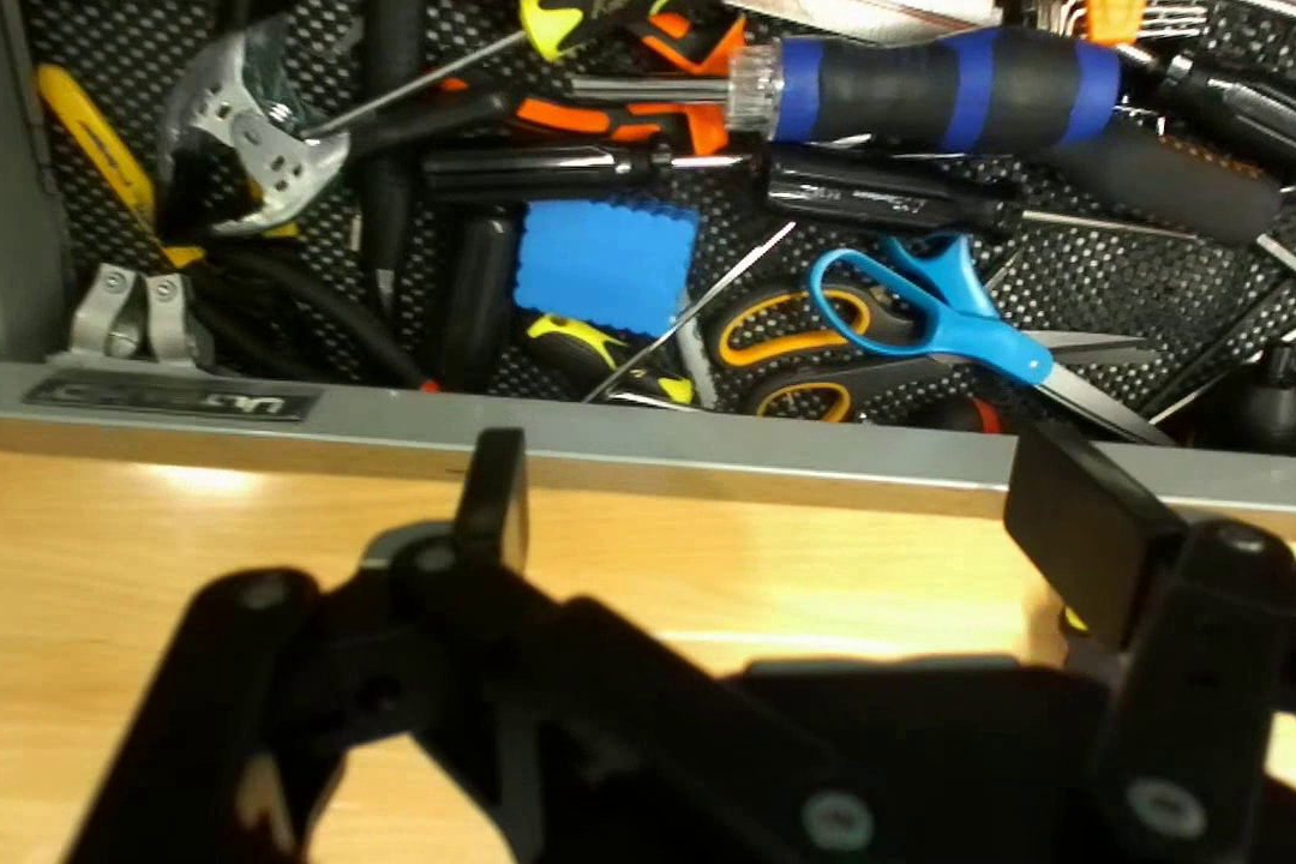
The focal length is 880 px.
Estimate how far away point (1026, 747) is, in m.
0.081
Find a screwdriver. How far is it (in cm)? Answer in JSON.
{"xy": [997, 88], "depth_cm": 30.6}
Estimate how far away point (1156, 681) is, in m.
0.080
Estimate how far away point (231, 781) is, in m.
0.074
